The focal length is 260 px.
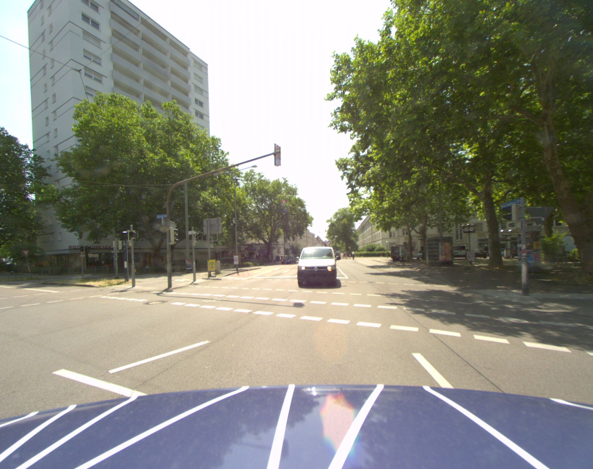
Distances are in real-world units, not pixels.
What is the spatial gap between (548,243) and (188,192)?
3462 cm

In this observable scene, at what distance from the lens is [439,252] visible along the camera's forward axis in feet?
82.1

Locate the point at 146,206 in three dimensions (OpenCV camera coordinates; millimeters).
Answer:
(-16468, -3013, 28798)

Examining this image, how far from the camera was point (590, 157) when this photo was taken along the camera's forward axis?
19906 mm

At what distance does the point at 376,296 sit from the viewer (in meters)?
9.80

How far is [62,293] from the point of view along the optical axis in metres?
13.4

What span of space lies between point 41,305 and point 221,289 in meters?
7.10

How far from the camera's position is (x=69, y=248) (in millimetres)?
39671

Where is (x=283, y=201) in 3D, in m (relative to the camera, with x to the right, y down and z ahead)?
(-2.48, -6.10, 49.28)

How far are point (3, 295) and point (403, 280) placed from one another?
22.3m

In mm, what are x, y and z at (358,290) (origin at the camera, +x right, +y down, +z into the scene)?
(2698, 2479, 11383)

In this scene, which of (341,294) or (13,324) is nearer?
(13,324)

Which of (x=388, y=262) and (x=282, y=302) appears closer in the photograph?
(x=282, y=302)

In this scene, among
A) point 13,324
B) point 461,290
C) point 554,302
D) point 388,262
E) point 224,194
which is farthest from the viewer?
point 388,262

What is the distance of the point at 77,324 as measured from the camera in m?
6.59

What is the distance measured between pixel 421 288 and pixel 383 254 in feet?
177

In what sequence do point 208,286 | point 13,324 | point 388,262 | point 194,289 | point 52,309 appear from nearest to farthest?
point 13,324 < point 52,309 < point 194,289 < point 208,286 < point 388,262

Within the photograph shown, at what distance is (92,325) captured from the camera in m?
6.45

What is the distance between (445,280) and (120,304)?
15295 millimetres

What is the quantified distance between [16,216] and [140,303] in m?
45.2

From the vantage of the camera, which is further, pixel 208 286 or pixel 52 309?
pixel 208 286

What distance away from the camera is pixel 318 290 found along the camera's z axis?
1174cm

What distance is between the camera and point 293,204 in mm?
52062
